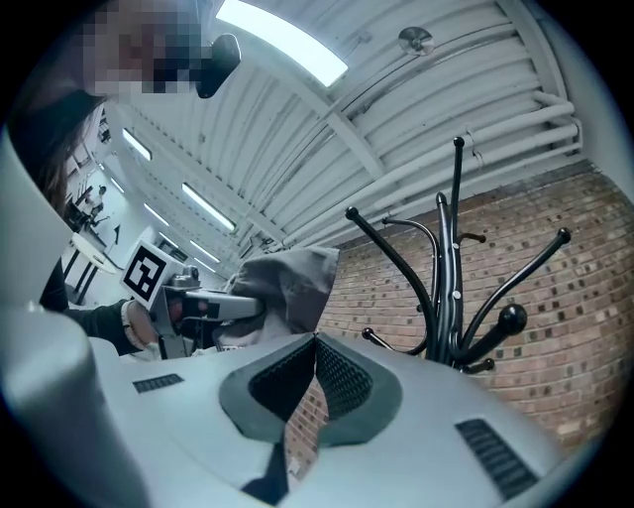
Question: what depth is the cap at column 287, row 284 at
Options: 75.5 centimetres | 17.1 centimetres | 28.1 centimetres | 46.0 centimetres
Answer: 17.1 centimetres

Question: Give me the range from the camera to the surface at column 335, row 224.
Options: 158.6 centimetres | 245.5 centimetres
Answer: 158.6 centimetres

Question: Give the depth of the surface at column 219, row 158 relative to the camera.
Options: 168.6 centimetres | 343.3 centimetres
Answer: 168.6 centimetres

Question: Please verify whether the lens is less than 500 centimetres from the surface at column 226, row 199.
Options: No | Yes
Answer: Yes

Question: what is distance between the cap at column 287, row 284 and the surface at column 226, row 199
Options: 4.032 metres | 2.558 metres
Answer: 2.558 metres

